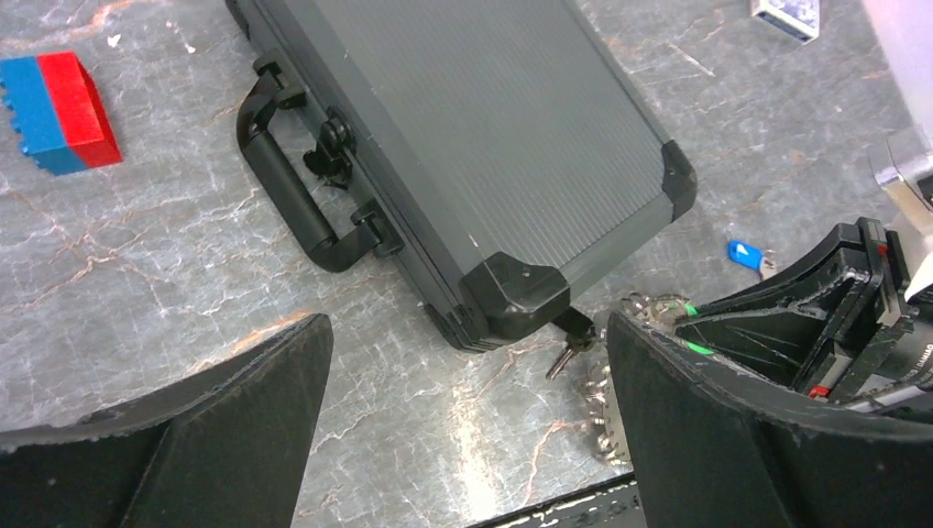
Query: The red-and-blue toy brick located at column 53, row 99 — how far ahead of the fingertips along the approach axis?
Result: 180 mm more.
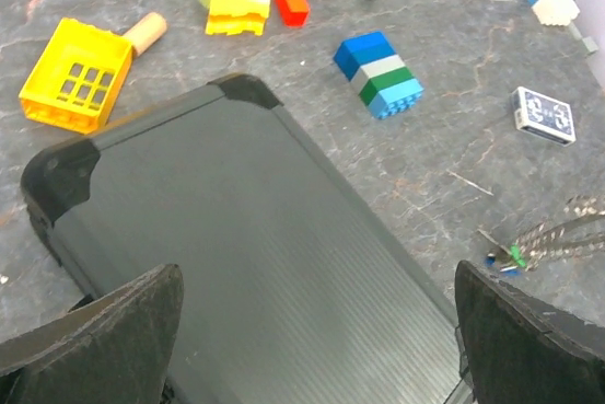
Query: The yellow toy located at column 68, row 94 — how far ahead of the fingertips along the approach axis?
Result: 276 mm more.
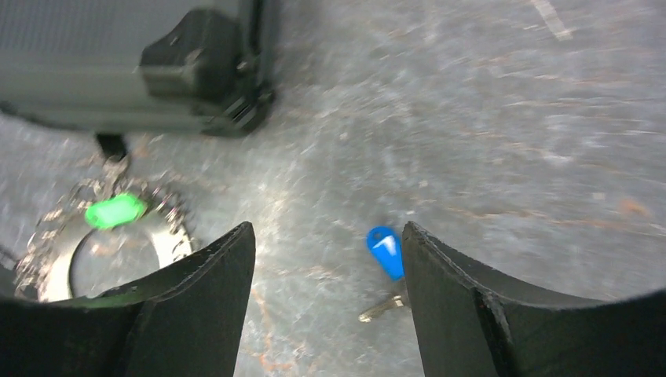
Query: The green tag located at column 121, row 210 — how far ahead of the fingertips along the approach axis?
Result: 79 mm more.
